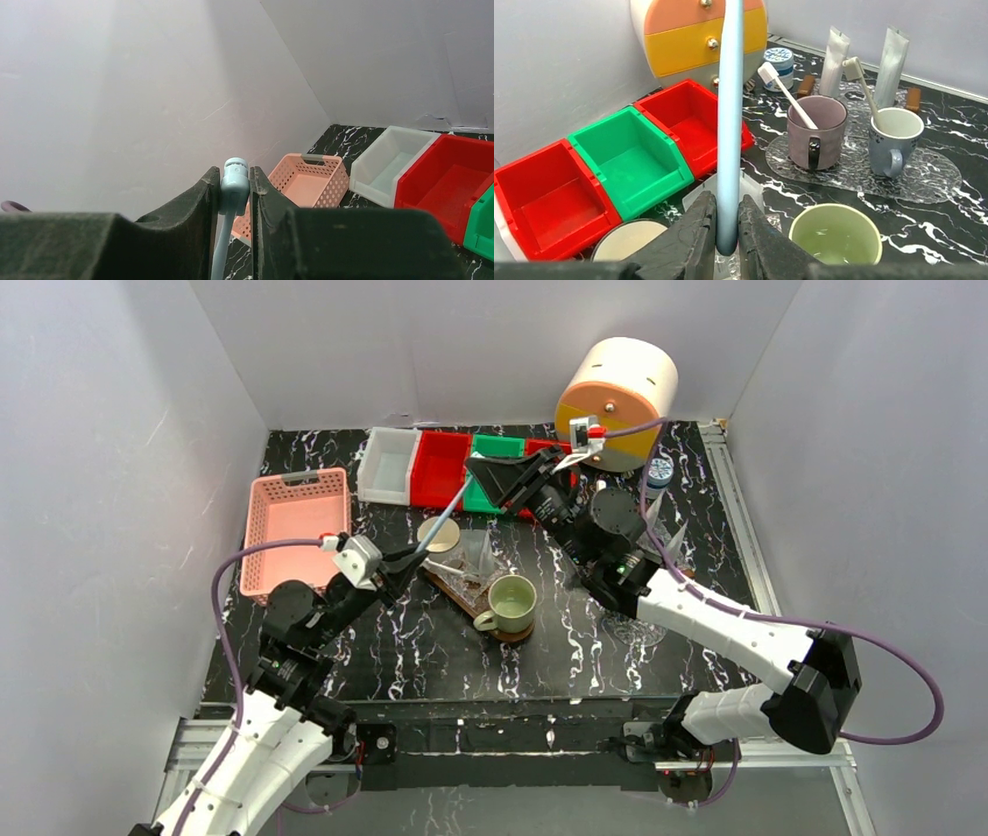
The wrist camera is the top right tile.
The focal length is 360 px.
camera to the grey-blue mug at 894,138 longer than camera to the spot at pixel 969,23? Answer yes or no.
No
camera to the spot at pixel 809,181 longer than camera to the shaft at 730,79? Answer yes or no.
Yes
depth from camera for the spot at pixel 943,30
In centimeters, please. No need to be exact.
Close to 73 centimeters.
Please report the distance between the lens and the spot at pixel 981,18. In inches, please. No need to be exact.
Around 26 inches.
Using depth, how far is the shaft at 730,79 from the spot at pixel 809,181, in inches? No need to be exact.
It's about 17 inches.
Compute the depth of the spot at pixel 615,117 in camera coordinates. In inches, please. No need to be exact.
The spot at pixel 615,117 sits about 24 inches away.
